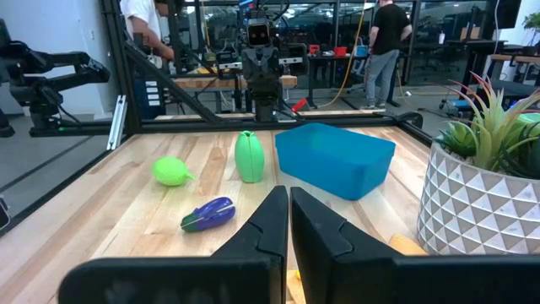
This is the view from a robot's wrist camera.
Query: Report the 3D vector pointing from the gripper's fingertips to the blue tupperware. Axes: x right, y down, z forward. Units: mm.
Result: (97, -9, 311)
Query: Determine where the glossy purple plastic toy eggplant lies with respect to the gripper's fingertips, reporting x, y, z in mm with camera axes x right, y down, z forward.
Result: (-89, 65, 252)
